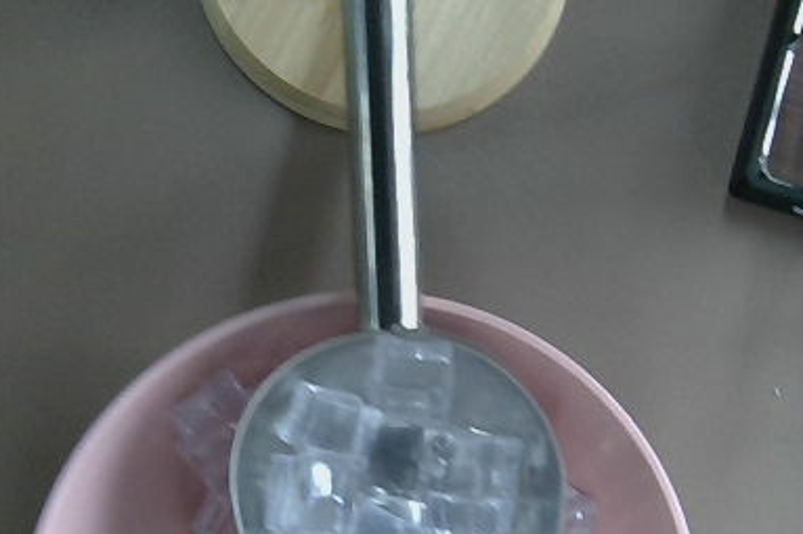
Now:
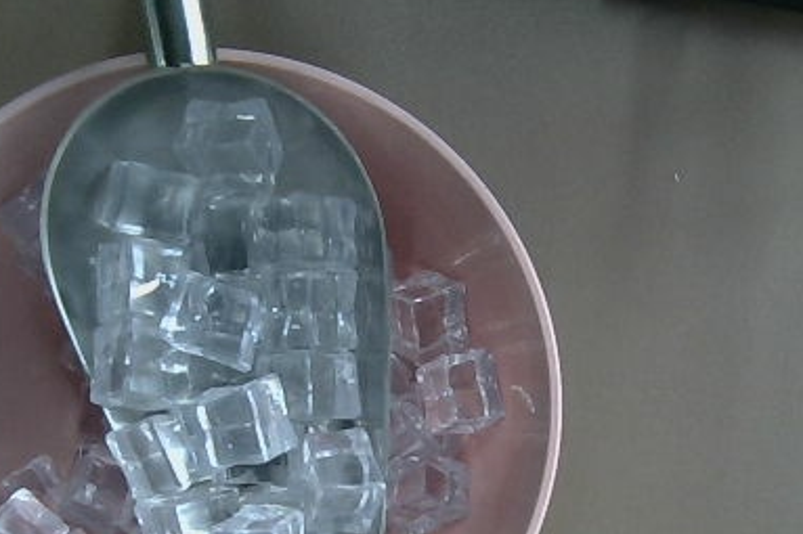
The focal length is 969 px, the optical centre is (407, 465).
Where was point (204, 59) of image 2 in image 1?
[413, 323]
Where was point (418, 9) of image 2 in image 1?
[551, 209]
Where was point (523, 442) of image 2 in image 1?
out of view
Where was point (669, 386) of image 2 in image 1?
out of view
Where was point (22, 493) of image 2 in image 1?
out of view
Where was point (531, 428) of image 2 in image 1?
out of view
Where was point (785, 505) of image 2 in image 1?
out of view
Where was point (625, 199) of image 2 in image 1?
[728, 408]
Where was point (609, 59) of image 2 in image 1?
[723, 274]
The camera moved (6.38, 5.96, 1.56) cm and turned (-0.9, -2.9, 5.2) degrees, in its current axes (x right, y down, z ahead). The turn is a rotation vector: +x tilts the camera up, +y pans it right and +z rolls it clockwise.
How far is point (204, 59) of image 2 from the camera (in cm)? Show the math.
In image 1: (413, 323)
Lens distortion: small
Without the rotation = (413, 323) rotated by (0.9, 2.9, -5.2) degrees = (448, 305)
Shift in y = 305 − 59 = 246 px
Pixels from centre = 305 − 465 = -160 px
Depth = (focal length × move down − pixels from centre × move ahead) / shift = (969 × 5.96 − (-160) × 1.56) / 246 = (5775.24 − (-249.6)) / 246 = 6024.84 / 246 = 24.5 cm
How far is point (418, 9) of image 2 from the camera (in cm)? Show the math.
In image 1: (551, 209)
Lens distortion: small
Without the rotation = (551, 209) rotated by (0.9, 2.9, -5.2) degrees = (577, 176)
Shift in y = 176 − 9 = 167 px
Pixels from centre = 176 − 465 = -289 px
Depth = (focal length × move down − pixels from centre × move ahead) / shift = (969 × 5.96 − (-289) × 1.56) / 167 = (5775.24 − (-450.84)) / 167 = 6226.08 / 167 = 37.3 cm
